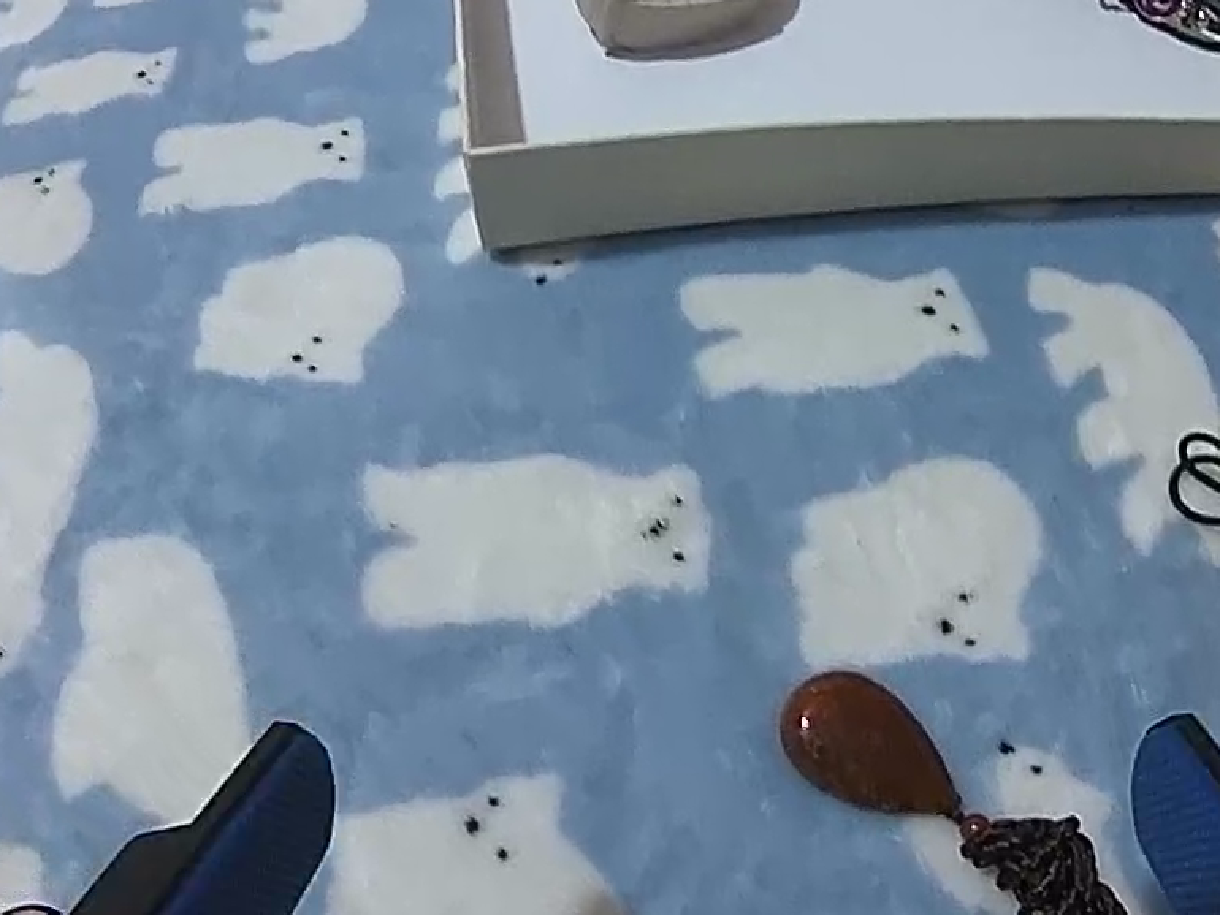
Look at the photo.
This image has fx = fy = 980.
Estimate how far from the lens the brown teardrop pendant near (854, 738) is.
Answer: about 18.4 centimetres
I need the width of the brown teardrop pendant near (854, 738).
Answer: about 2.2 centimetres
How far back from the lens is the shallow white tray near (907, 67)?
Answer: about 31.0 centimetres
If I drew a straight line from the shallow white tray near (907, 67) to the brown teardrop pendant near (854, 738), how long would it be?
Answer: about 22.9 centimetres
